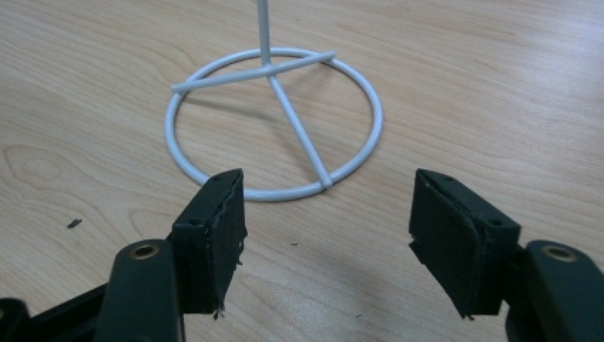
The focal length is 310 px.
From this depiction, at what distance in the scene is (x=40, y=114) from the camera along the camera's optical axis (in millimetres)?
198

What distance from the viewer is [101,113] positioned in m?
0.199

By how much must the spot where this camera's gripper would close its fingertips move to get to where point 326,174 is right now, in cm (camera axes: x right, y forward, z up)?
(0.4, 5.0, 0.5)

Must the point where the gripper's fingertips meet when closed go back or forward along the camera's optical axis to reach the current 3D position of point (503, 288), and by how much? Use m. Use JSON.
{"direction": "back", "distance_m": 0.043}

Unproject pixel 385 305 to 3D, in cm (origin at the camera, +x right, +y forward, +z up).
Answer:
(3.5, 12.9, -5.6)

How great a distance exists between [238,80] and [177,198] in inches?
3.09

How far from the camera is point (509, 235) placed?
6.7cm

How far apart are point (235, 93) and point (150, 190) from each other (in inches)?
3.40

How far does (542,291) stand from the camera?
5.5 cm

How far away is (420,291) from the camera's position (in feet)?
0.436

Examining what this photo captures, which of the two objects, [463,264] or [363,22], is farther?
[363,22]

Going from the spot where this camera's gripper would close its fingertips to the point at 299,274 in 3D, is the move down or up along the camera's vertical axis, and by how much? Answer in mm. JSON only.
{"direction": "down", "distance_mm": 39}

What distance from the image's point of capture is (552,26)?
0.269 m

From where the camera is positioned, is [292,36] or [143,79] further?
[292,36]

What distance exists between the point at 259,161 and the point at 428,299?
10.8 cm

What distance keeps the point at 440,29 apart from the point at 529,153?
140 mm

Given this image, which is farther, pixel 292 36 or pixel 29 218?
pixel 292 36

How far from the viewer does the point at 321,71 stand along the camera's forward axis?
22.6cm

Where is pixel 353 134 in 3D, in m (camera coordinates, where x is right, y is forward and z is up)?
(0.032, 0.188, 0.022)

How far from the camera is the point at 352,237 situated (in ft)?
0.485

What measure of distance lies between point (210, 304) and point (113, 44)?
0.839 ft

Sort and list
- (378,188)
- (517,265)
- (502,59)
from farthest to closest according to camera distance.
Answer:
(502,59) → (378,188) → (517,265)

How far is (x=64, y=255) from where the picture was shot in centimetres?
14.2

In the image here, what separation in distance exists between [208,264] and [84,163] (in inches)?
5.83

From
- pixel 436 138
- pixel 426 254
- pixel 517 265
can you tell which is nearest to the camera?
pixel 517 265

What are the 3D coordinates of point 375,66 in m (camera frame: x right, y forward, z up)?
(0.055, 0.231, 0.078)

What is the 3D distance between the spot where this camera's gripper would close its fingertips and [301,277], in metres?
0.048
